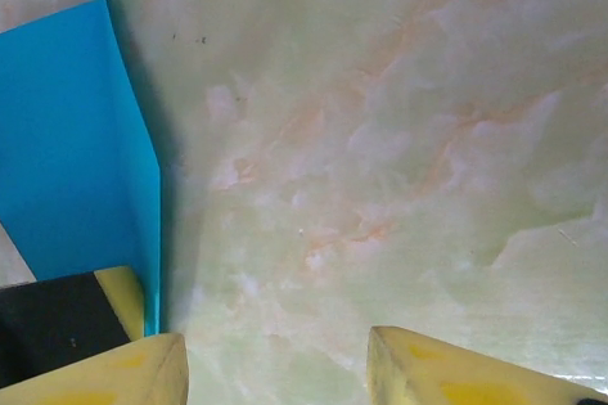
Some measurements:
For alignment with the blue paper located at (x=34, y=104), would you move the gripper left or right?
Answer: left
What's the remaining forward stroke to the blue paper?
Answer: about 14.9 centimeters
